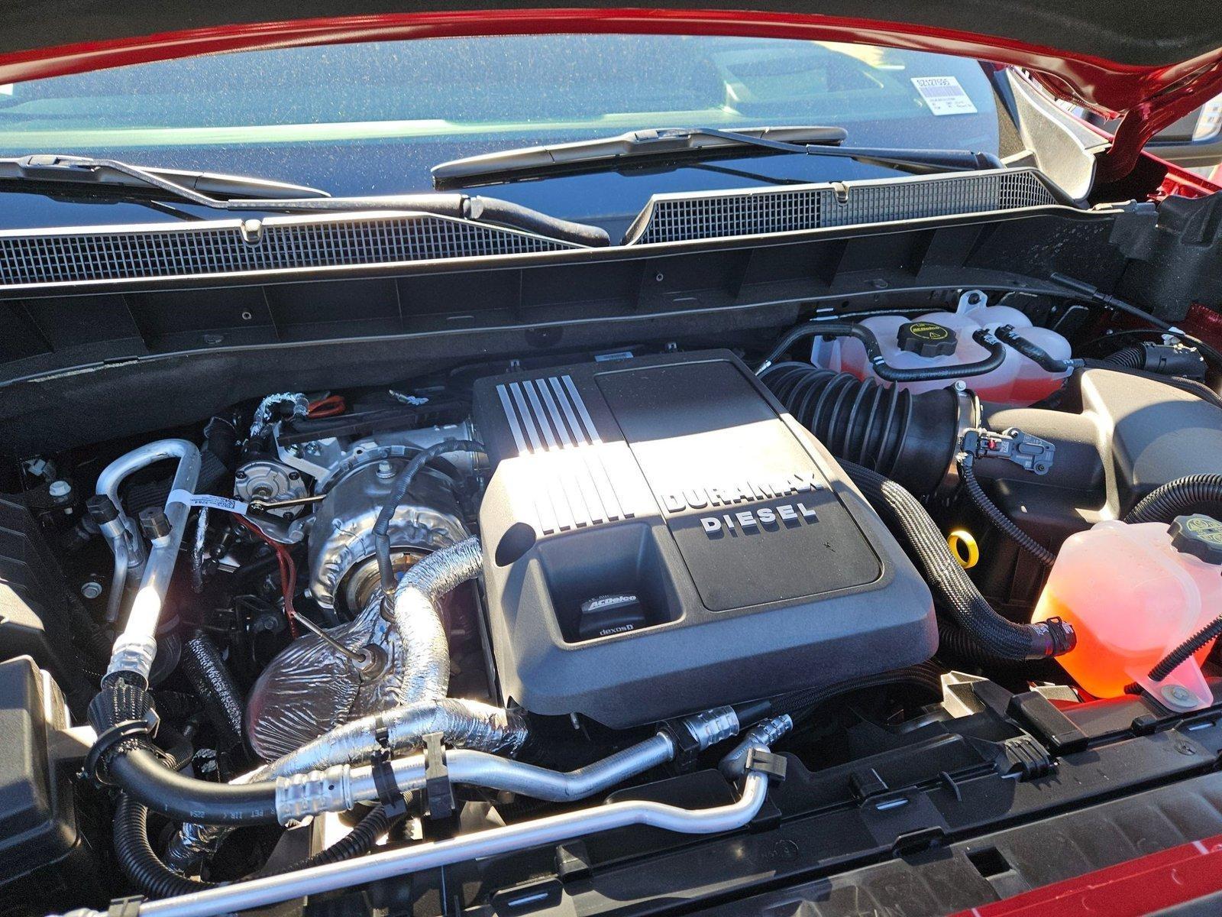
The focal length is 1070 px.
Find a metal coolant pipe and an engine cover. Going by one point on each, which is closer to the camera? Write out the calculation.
Metal coolant pipe: pixel (160, 552), depth ≈ 126.7 cm
Engine cover: pixel (676, 545), depth ≈ 111.5 cm
Comparison: 111.5 < 126.7
Answer: engine cover
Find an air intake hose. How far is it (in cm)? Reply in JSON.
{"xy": [875, 422], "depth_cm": 138.6}
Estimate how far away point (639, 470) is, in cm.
119.2
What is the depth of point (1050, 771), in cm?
105.8
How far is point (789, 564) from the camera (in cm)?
111.0
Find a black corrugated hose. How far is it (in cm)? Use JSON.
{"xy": [182, 884], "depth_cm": 97.9}
